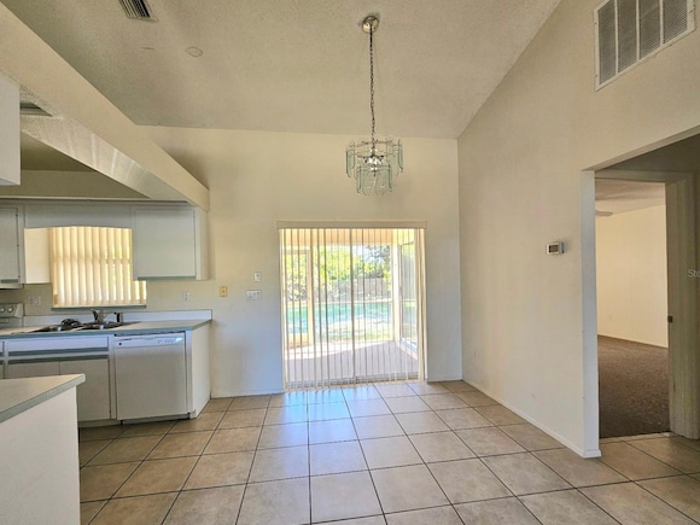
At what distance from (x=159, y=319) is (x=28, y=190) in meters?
1.73

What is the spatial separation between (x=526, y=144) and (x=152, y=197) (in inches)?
140

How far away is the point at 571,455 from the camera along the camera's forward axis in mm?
2454

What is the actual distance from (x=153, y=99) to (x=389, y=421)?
399 cm

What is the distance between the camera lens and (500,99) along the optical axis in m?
3.41

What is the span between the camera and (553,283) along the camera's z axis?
273 cm

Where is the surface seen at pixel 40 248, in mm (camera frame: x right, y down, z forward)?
(-3273, -147, 3396)

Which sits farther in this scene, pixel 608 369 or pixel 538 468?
pixel 608 369

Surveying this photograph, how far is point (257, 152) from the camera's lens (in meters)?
3.92

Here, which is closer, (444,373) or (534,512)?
(534,512)

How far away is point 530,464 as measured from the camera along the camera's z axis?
7.71 ft

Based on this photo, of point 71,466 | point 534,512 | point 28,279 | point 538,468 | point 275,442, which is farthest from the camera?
point 28,279

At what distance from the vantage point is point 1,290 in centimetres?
338

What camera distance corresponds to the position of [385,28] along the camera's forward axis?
2.74 m

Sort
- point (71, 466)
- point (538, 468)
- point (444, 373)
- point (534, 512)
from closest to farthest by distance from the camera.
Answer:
point (71, 466), point (534, 512), point (538, 468), point (444, 373)

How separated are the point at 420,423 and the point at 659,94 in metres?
2.96

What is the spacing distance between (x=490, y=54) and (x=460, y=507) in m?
3.66

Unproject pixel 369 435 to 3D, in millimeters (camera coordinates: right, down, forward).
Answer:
(175, 1539, 2826)

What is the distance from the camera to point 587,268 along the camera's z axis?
96.2 inches

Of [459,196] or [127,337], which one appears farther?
[459,196]

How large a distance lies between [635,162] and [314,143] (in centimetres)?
316

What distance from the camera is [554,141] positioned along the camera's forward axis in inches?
107

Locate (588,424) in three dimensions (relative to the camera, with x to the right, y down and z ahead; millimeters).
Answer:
(1807, 1232, 2430)
